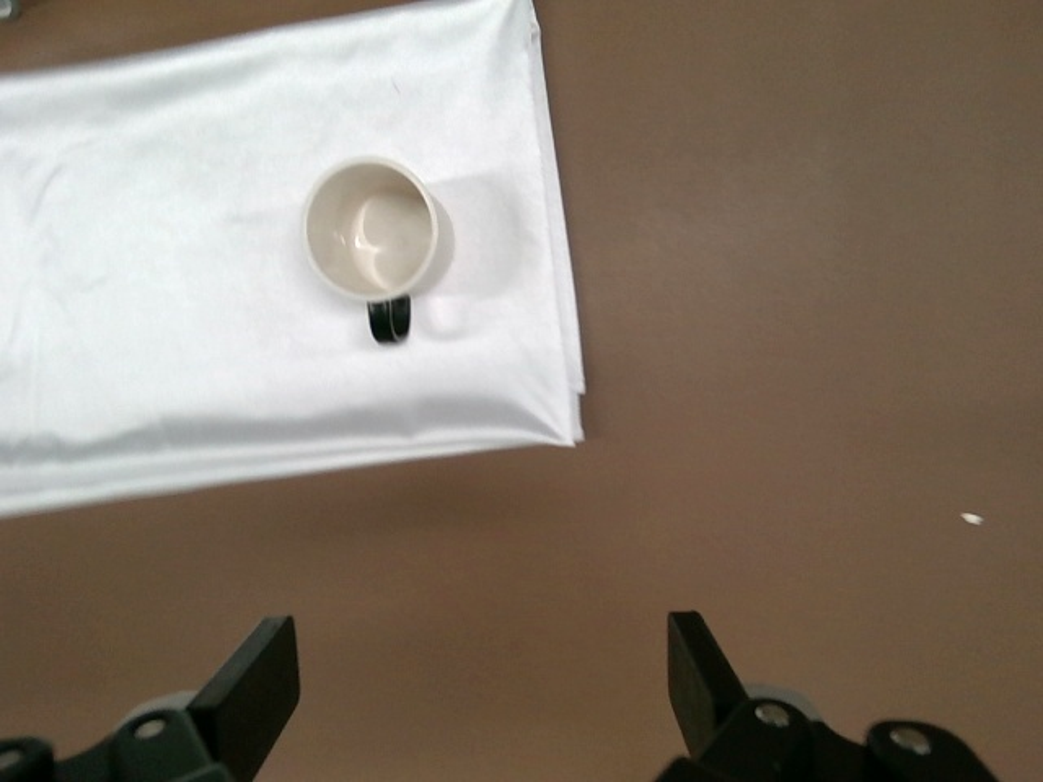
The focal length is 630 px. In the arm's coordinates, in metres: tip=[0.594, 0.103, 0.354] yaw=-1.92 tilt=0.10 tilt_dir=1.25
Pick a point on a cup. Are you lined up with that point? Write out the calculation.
Cup: pixel (375, 227)
Going straight down, the gripper lands at: (552, 417)
Gap right in the picture ≈ -0.142 m
Gap up in the picture ≈ 0.153 m
Picture right, in the arm's axes = (cos(yaw), sin(yaw)) = (cos(-1.92), sin(-1.92)) = (-0.342, -0.940)
Picture up, in the arm's axes = (-sin(yaw), cos(yaw)) = (0.940, -0.342)
Move = gap right * picture right + gap up * picture up = -0.142 * (-0.342, -0.940) + 0.153 * (0.940, -0.342) = (0.192, 0.081) m
New position = tip + move = (0.594, 0.103) + (0.192, 0.081) = (0.786, 0.184) m
Distance to move = sqrt(0.192^2 + 0.081^2) = 0.208 m
Lined up (within 0.02 m)? 0.208 >= 0.02, so no
